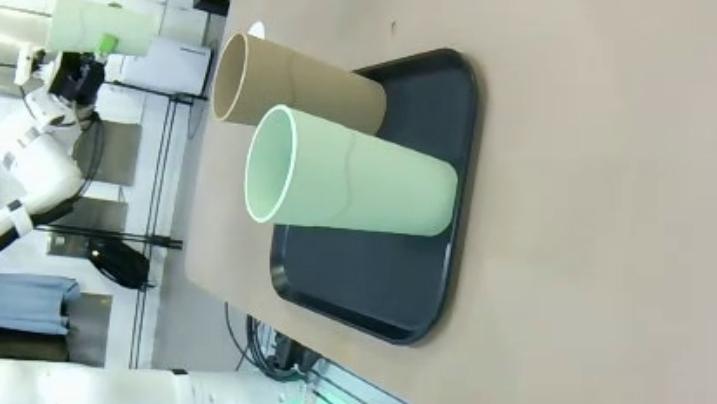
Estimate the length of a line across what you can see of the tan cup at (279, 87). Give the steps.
Real size ≈ 17.1 cm
Opposite edges: (216, 72), (383, 114)
Size in the image = √((383 − 216)² + (114 − 72)²) = 172 px
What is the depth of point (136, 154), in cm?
399.7
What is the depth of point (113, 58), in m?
3.717
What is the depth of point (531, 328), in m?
0.437
